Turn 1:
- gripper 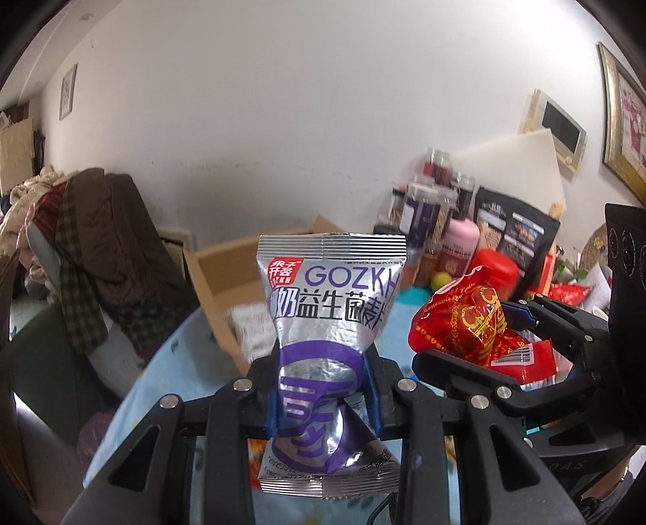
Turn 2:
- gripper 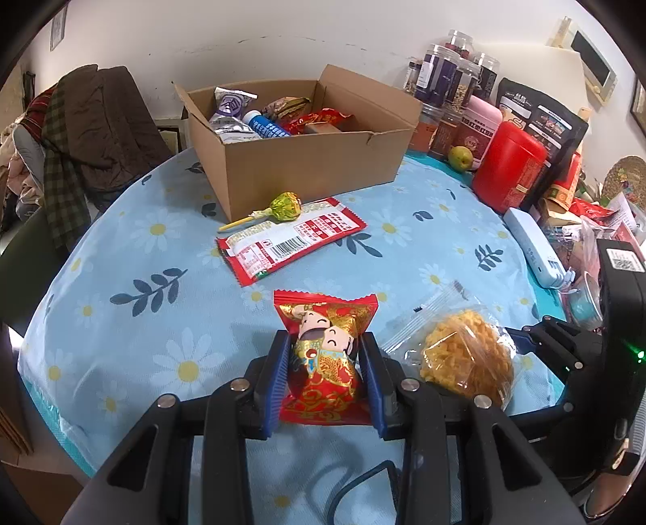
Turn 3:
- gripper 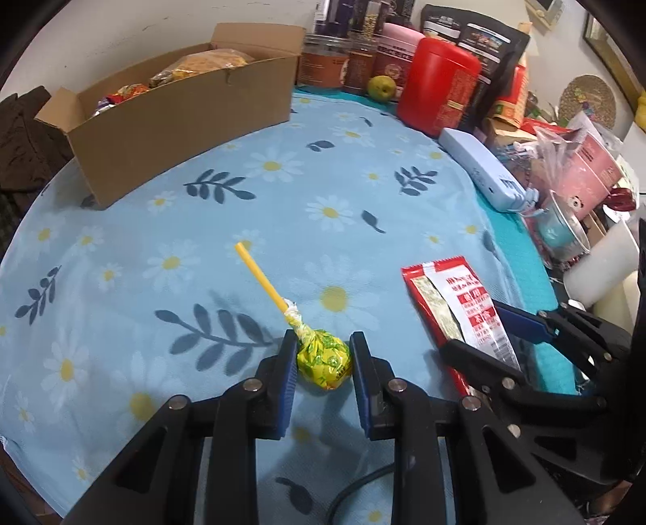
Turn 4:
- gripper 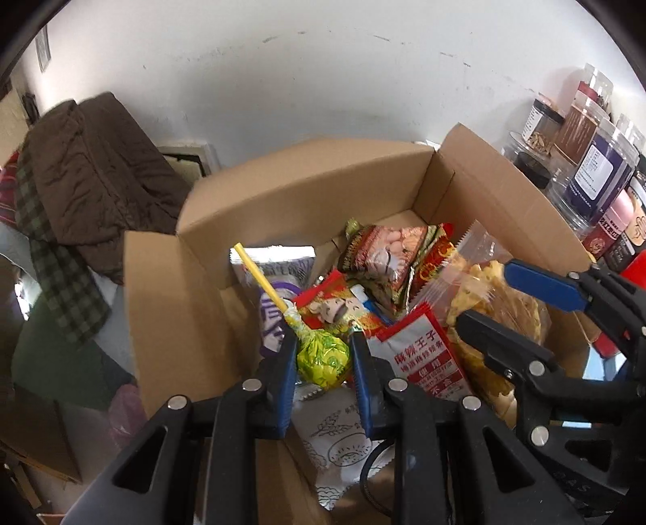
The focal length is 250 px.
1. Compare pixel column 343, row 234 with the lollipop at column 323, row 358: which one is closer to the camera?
lollipop at column 323, row 358
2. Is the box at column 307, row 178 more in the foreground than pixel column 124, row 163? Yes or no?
yes
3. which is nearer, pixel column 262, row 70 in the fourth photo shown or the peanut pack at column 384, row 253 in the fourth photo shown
peanut pack at column 384, row 253 in the fourth photo shown
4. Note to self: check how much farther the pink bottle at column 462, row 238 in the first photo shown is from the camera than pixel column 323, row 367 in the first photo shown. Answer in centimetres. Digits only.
39.0
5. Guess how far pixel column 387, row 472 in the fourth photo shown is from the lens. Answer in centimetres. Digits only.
13.0
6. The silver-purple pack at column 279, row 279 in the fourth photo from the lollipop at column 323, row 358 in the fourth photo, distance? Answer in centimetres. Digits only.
7.2
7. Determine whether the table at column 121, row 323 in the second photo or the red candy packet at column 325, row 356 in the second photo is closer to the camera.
red candy packet
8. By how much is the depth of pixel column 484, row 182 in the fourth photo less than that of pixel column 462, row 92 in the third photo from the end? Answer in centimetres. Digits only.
14.2
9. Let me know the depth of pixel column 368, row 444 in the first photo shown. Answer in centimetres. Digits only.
7.6
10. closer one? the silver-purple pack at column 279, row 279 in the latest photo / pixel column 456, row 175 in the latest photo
silver-purple pack at column 279, row 279 in the latest photo
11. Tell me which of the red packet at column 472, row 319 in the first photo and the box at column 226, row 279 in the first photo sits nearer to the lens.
red packet
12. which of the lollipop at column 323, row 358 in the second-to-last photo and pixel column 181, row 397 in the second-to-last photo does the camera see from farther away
lollipop at column 323, row 358 in the second-to-last photo
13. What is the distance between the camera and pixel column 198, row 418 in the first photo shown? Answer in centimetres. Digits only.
6.2
